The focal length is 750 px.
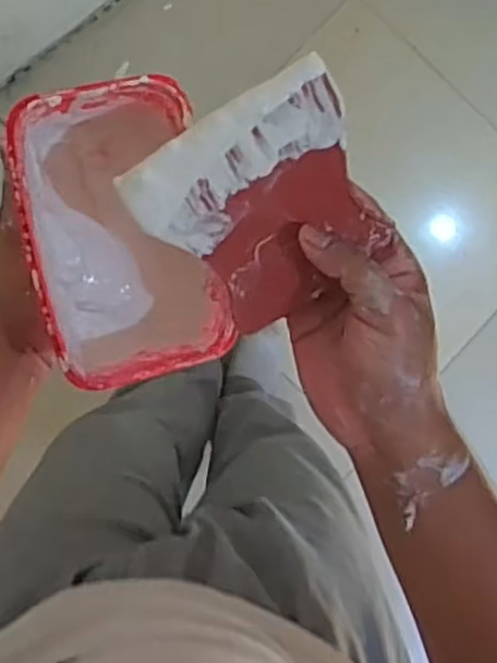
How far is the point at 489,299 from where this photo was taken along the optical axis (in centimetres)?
146.6

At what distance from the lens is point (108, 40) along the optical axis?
1289 millimetres

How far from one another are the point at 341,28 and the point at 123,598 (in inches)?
42.10

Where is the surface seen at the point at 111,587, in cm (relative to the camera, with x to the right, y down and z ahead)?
(-9.6, 17.5, 57.4)

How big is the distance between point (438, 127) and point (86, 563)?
1.026 metres

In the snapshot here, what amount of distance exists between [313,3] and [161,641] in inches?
44.26

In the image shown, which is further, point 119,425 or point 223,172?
point 119,425

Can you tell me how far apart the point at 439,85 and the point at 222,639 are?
1.084 metres

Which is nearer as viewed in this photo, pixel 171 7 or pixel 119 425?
pixel 119 425

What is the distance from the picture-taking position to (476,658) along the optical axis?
1.296 feet

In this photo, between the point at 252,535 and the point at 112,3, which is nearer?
the point at 252,535

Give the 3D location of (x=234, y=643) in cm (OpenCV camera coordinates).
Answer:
(-0.7, 18.7, 50.3)

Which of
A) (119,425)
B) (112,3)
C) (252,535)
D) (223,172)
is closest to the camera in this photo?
(223,172)

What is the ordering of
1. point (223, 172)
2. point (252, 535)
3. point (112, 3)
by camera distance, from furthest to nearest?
point (112, 3) → point (252, 535) → point (223, 172)

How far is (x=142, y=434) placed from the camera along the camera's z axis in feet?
3.062

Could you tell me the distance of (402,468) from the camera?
38.2cm

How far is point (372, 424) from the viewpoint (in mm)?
382

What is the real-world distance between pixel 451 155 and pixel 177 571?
39.89 inches

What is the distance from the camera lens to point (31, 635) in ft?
1.769

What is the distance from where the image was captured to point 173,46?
130.5cm

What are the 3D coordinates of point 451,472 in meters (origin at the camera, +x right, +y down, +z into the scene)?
(0.101, 0.066, 0.383)

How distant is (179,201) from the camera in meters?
0.384

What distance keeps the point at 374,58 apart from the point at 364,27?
58 millimetres
